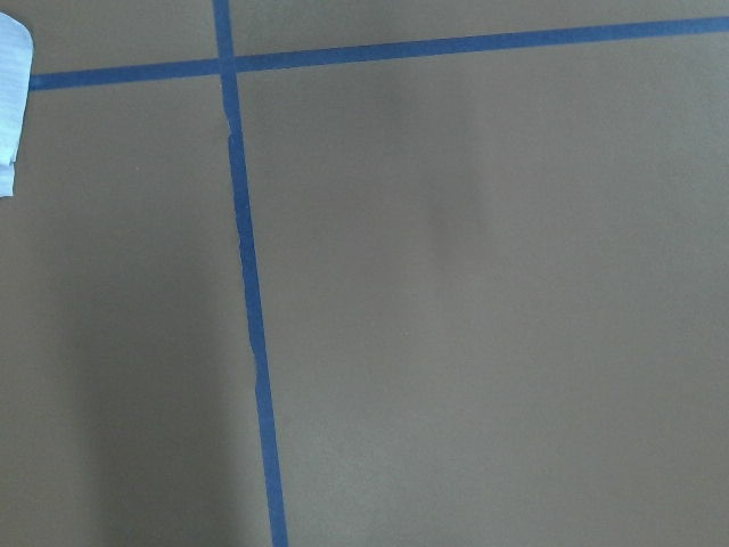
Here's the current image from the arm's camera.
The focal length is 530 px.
### From where this photo was taken, how far away is pixel (655,39)? Tell me briefly.
Looks like 35.3 cm.

### Kindly provide the distance between pixel (457,149) and pixel (35,417). Tell me briefly.
Looks like 31.6 cm.

### Pixel (125,455) is how far from the camera? Tell me briefly.
Looks like 33.1 cm.

### How far is pixel (35,417) from me, looking through this camera? Tell me briefly.
Roughly 32.7 cm from the viewpoint.

### I'd like the distance from the camera to pixel (597,384). Tell me briefly.
35.3 cm.

### What's the distance from my viewpoint to pixel (21,59)? Answer in a sentence.
I'd say 32.3 cm.

### Give me the range from the camera to pixel (457,149). Answer in a sentence.
Pixel (457,149) sits about 34.5 cm away.

